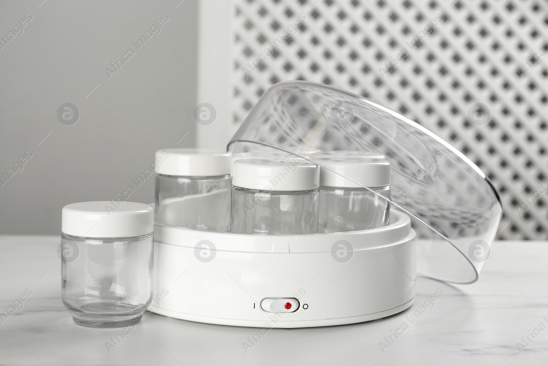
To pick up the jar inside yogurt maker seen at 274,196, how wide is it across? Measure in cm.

To fit around the jar inside yogurt maker seen at 274,196, the fingers should spread 6.8 centimetres.

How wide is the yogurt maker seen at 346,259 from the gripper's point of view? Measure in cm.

The breadth of the yogurt maker seen at 346,259 is about 19.8 centimetres.

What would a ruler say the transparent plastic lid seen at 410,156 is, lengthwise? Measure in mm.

The physical length of the transparent plastic lid seen at 410,156 comes to roughly 218 millimetres.

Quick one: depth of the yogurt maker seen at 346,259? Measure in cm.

In camera coordinates, the yogurt maker seen at 346,259 has a depth of 63.8 centimetres.

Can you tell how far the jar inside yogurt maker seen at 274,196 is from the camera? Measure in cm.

Seen from the camera, the jar inside yogurt maker seen at 274,196 lies at a depth of 64.1 centimetres.

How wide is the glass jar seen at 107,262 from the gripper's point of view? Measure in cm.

The real-world width of the glass jar seen at 107,262 is close to 7.0 centimetres.

